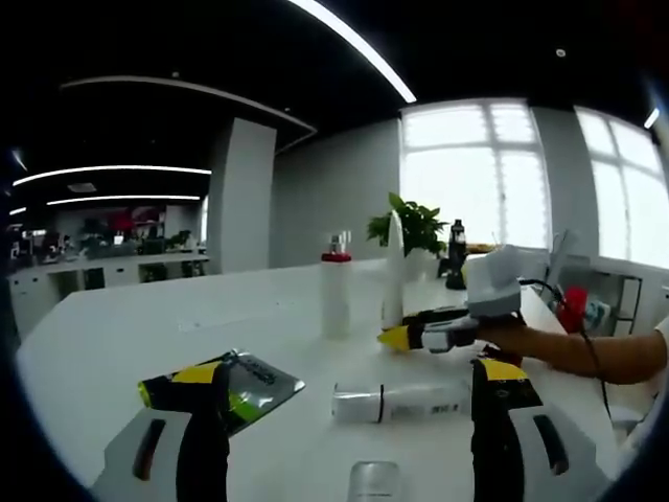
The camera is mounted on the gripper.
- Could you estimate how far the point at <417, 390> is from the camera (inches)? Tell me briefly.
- The estimated depth of the point at <417, 390> from the camera is 6.3 inches.
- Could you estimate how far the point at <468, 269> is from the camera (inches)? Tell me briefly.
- The estimated depth of the point at <468, 269> from the camera is 8.4 inches.
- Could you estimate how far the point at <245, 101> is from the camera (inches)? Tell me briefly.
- The estimated depth of the point at <245, 101> from the camera is 74.5 inches.
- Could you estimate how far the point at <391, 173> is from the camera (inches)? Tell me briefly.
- The estimated depth of the point at <391, 173> from the camera is 94.5 inches.
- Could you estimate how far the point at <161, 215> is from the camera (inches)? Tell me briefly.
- The estimated depth of the point at <161, 215> from the camera is 131.6 inches.
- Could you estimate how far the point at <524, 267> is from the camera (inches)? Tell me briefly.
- The estimated depth of the point at <524, 267> from the camera is 7.1 inches.
